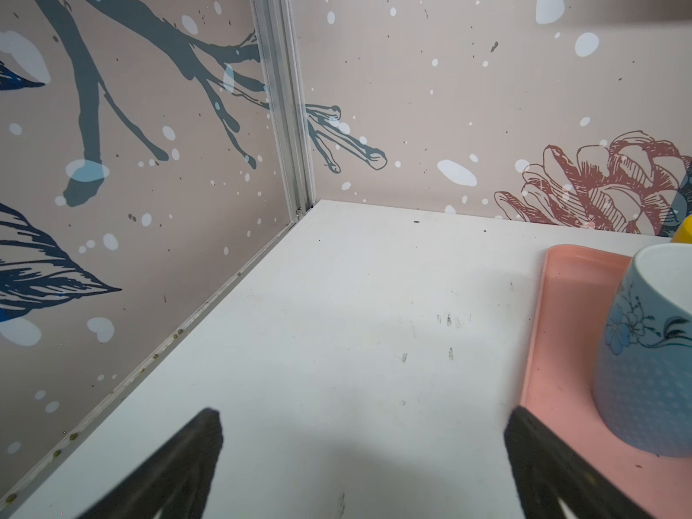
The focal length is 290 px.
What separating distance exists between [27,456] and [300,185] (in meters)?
0.42

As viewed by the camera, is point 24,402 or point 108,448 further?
point 24,402

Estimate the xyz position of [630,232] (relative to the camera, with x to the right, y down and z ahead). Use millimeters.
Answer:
(410, -36, 398)

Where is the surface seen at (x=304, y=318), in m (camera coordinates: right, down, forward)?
(-0.040, 0.054, 0.292)

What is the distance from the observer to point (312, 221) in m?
0.45

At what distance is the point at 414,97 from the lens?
0.42 metres

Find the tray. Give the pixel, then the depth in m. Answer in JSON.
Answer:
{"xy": [563, 314], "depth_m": 0.264}

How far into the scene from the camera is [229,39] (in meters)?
0.37

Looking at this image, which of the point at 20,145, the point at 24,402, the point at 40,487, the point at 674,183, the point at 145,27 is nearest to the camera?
the point at 40,487

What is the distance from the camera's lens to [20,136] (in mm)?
218

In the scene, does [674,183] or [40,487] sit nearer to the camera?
[40,487]

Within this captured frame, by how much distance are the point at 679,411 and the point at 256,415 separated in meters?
0.25

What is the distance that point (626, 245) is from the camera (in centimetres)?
34.7

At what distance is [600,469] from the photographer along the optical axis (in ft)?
0.56

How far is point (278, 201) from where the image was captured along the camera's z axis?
20.35 inches

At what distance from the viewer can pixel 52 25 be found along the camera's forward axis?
22.3 centimetres

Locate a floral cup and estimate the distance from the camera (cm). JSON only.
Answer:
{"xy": [687, 360], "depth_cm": 12.8}

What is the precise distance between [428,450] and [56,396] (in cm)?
30.6

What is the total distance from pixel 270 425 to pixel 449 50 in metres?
0.45
